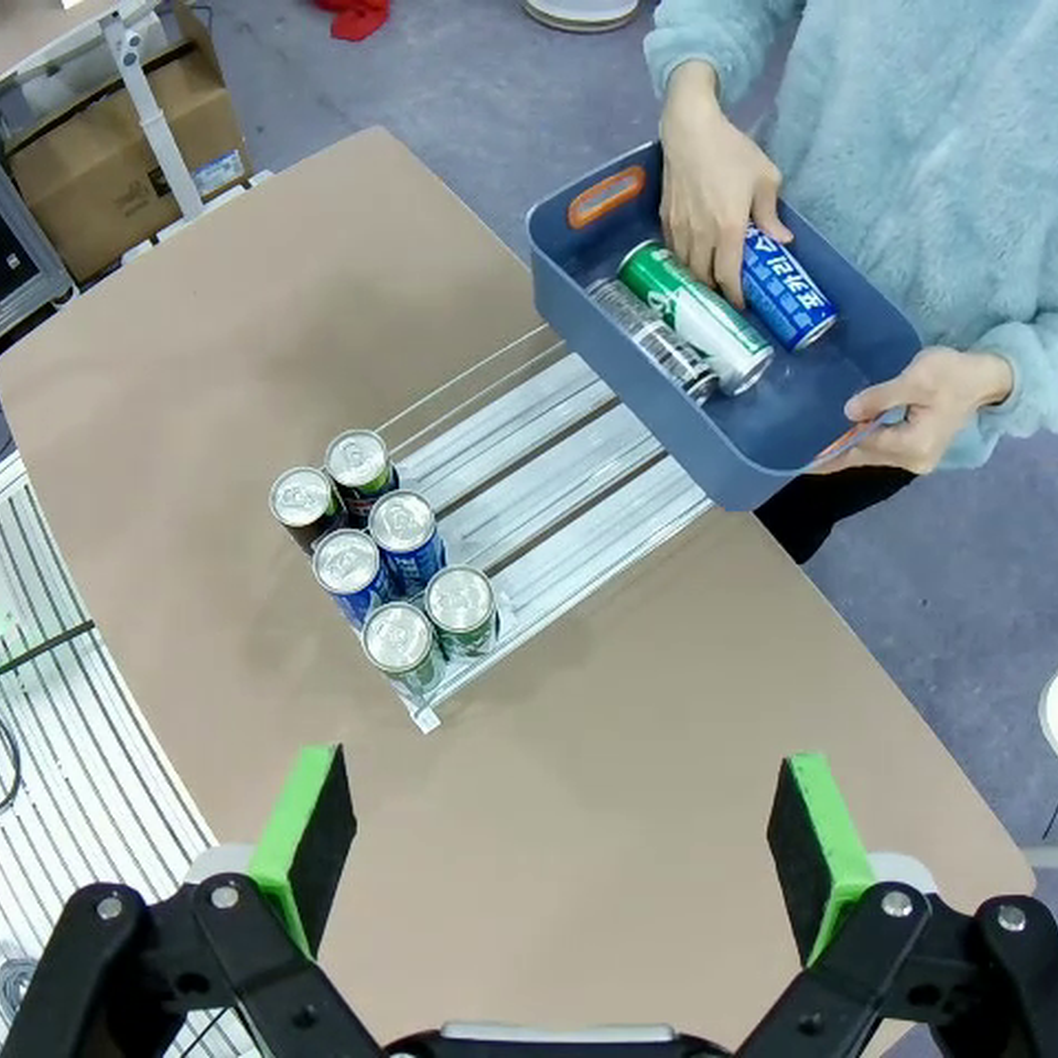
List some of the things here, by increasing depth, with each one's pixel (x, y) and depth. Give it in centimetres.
silver beverage can: [397, 638], 57.3 cm
green beverage can: [702, 318], 57.4 cm
silver beverage can: [461, 605], 58.4 cm
silver beverage can: [624, 307], 60.2 cm
silver beverage can: [303, 501], 62.0 cm
silver beverage can: [360, 463], 63.5 cm
white slatted rack: [538, 479], 76.6 cm
cardboard box: [91, 179], 159.7 cm

